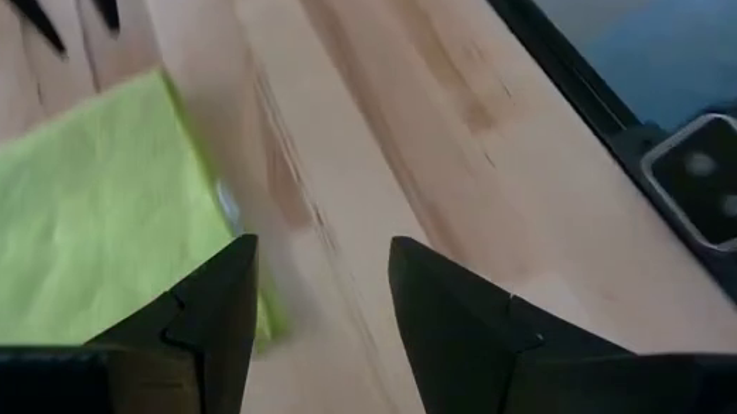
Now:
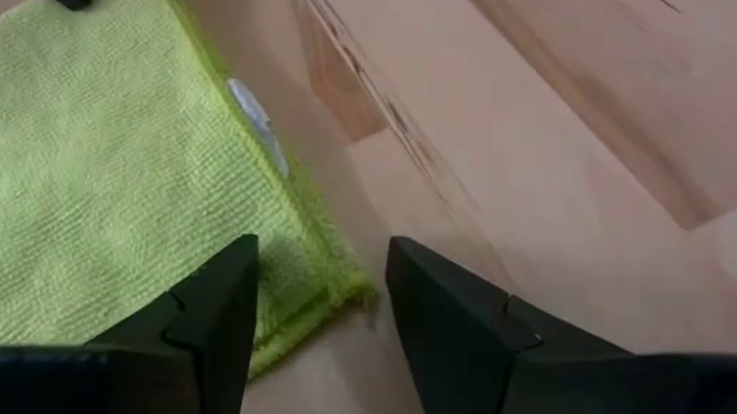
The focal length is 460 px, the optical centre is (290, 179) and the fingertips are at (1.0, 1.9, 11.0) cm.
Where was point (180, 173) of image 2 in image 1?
[184, 243]
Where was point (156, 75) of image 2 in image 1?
[171, 173]
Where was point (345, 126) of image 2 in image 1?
[287, 219]
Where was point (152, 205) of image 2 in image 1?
[168, 261]
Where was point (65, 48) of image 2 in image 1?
[107, 144]
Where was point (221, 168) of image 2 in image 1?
[210, 242]
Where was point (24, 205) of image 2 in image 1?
[83, 254]
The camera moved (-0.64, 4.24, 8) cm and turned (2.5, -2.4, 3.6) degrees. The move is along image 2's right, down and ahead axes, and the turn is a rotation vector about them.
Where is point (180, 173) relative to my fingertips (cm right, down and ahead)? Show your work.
Match in image 1: (184, 243)
Lens distortion: small
Without the rotation = (184, 243) rotated by (-2.5, 2.4, -3.6) degrees = (208, 269)
Disparity in y = 269 - 173 = 96 px
Pixels from centre = 269 - 179 = 90 px
Depth = (focal length * move down - pixels from centre * move ahead) / disparity = (460 * 4.24 - 90 * 8) / 96 = (1950.4 - 720) / 96 = 1230.4 / 96 = 12.8 cm
Right of the camera = (x - centre x) * depth / focal length = (180 - 290) * 12.8 / 460 = -3.1 cm
Down from the camera = (y - centre y) * depth / focal length = (173 - 179) * 12.8 / 460 = -0.2 cm
Offset = (right, down, depth) - fingertips = (-3.1, -0.2, 12.8) - (1.0, 1.9, 11.0) = (-4.1, -2.1, 1.8) cm
Between the fingers? no
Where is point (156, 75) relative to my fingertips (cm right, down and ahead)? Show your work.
Match in image 1: (171, 173)
Lens distortion: small
Without the rotation = (171, 173) rotated by (-2.5, 2.4, -3.6) degrees = (192, 200)
Disparity in y = 200 - 75 = 125 px
Pixels from centre = 200 - 179 = 21 px
Depth = (focal length * move down - pixels from centre * move ahead) / disparity = (460 * 4.24 - 21 * 8) / 125 = (1950.4 - 168) / 125 = 1782.4 / 125 = 14.3 cm
Right of the camera = (x - centre x) * depth / focal length = (156 - 290) * 14.3 / 460 = -4.2 cm
Down from the camera = (y - centre y) * depth / focal length = (75 - 179) * 14.3 / 460 = -3.2 cm
Offset = (right, down, depth) - fingertips = (-4.2, -3.2, 14.3) - (1.0, 1.9, 11.0) = (-5.2, -5.1, 3.3) cm
Between the fingers? no
